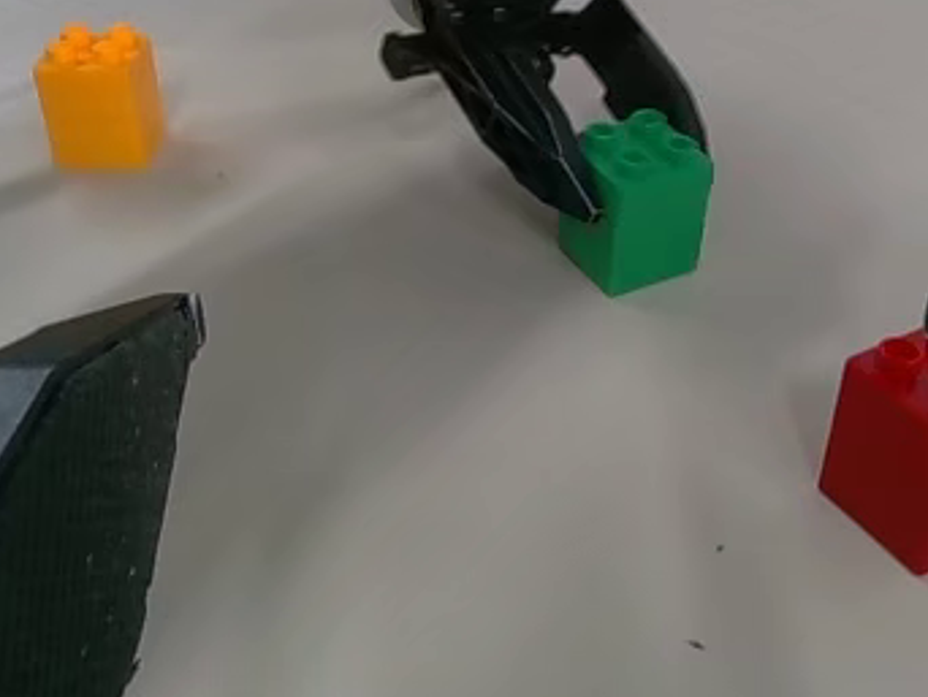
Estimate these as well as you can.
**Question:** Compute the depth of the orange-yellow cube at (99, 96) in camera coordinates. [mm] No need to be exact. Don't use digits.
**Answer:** Three hundred fifty millimetres.

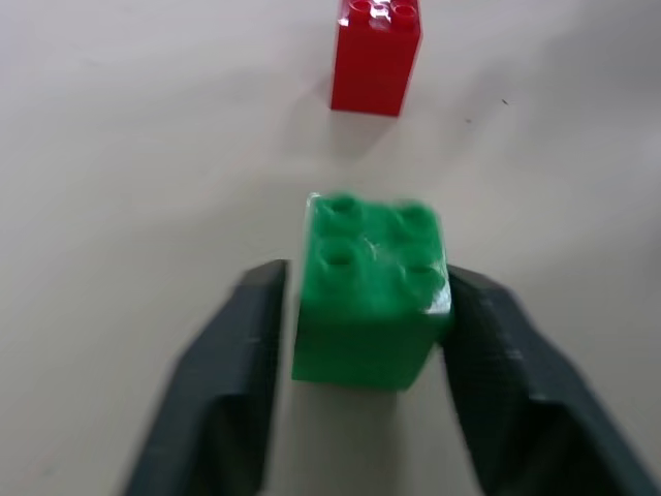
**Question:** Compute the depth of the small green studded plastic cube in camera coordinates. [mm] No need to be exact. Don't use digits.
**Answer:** Eighty-four millimetres.

